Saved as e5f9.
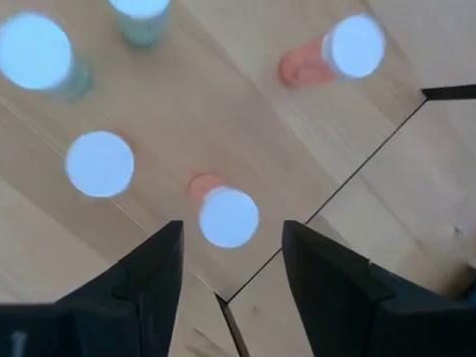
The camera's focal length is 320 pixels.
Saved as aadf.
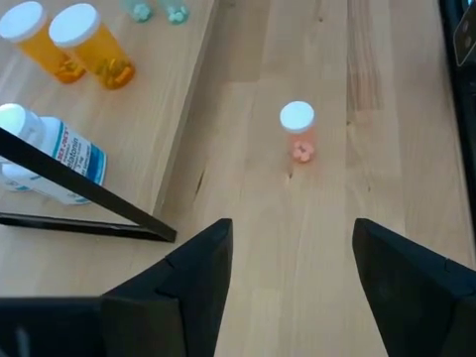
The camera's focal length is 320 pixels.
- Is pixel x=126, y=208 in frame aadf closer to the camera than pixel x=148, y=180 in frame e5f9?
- Nope.
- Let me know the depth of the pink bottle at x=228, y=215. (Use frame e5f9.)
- About 14.3cm.
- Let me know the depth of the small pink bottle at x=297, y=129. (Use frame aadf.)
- About 24.3cm.
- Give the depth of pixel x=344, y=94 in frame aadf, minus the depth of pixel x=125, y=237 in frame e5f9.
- 8.1cm.
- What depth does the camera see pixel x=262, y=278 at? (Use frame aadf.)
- About 26.3cm.
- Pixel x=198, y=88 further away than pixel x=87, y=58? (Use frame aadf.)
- Yep.
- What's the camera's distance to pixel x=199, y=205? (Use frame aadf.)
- About 30.7cm.
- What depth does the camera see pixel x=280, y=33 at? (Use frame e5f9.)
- About 19.7cm.
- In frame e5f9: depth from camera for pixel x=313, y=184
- About 21.9cm.
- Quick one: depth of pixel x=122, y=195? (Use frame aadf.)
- About 27.7cm.
